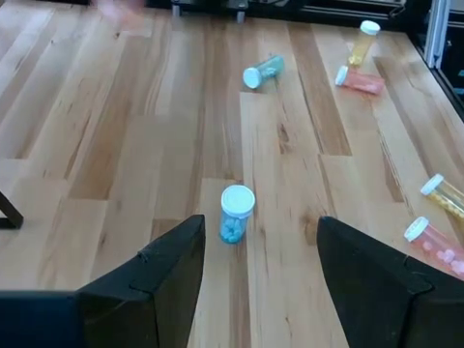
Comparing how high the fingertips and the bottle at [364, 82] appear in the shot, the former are lower.
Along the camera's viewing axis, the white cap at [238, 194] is 0.24 m out.
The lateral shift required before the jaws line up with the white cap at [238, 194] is 0.01 m to the left.
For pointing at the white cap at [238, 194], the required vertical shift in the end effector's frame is down.
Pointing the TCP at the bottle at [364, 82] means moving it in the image up.
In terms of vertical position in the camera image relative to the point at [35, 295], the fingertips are further up.
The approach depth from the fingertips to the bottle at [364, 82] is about 0.36 m.
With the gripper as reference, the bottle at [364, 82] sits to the right.
